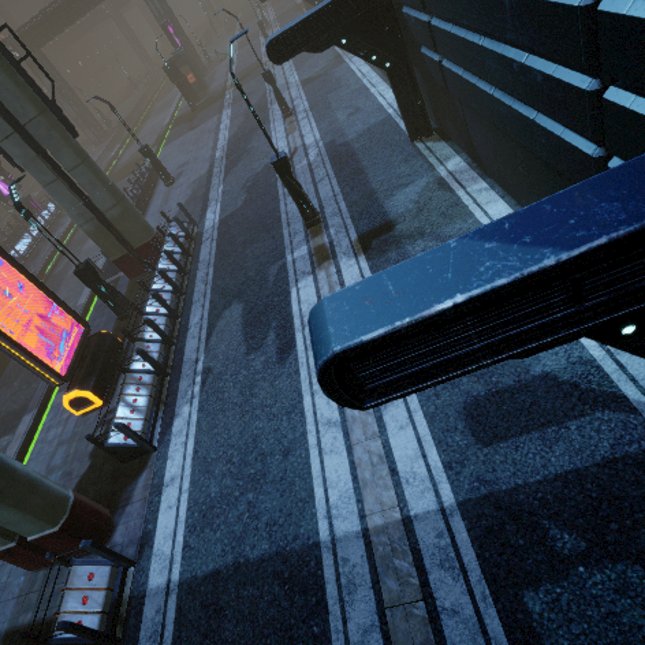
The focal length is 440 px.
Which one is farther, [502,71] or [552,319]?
[502,71]

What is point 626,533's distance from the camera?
19.4 feet

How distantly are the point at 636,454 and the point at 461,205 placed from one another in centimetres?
686

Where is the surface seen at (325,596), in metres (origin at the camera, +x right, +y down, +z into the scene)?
(0.01, 4.03, 6.80)

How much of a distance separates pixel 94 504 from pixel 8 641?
289cm

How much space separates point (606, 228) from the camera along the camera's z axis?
262 centimetres

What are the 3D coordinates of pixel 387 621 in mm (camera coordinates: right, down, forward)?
(831, 3991, 6288)

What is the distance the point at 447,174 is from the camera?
41.0 feet

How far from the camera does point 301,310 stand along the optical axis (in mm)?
11345

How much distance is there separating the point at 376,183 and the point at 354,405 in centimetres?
1178

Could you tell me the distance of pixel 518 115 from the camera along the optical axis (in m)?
7.48

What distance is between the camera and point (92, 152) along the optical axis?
146 feet

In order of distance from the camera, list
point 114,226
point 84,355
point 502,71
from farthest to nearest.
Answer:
point 114,226 > point 84,355 > point 502,71

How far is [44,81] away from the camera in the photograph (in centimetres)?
4030

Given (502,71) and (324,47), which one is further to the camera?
(324,47)

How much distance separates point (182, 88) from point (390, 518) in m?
35.5

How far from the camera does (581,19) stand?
15.7ft

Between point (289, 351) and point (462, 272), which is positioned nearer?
point (462, 272)

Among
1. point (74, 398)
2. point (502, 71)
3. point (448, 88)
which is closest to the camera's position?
point (502, 71)

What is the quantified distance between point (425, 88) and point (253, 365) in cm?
1009

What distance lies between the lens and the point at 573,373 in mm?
7431

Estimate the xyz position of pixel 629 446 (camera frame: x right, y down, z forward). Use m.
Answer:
(4.10, 1.64, 6.49)

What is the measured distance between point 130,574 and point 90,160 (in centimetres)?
1269
